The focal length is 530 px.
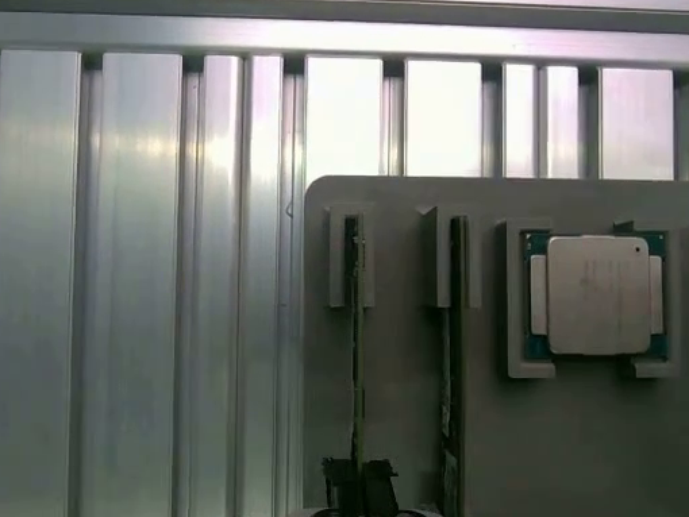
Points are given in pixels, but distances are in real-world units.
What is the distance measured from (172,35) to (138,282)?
0.10 meters

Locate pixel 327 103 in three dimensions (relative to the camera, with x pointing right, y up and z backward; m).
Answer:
(-0.007, 0.061, -0.213)

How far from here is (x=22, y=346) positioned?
19.9 cm

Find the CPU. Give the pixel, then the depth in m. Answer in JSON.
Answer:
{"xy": [599, 296], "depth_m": 0.191}

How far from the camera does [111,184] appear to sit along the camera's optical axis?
20.6cm

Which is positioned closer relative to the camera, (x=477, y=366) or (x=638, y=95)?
(x=477, y=366)

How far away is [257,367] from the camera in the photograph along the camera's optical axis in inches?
8.07

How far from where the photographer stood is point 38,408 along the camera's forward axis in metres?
0.20

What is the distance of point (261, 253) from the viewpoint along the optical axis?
208 mm

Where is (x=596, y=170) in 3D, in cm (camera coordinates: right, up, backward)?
(10.1, 3.5, -21.6)

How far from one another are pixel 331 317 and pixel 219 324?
4.4 centimetres

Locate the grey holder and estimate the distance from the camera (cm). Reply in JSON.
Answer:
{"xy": [408, 392], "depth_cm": 19.7}

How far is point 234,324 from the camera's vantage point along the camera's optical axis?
206mm

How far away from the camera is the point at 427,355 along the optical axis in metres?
0.20

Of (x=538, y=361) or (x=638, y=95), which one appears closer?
(x=538, y=361)

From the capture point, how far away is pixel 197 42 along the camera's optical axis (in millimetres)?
212

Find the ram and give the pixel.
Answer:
(355, 340)

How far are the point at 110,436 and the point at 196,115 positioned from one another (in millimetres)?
130

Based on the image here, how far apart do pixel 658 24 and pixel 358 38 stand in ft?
0.41
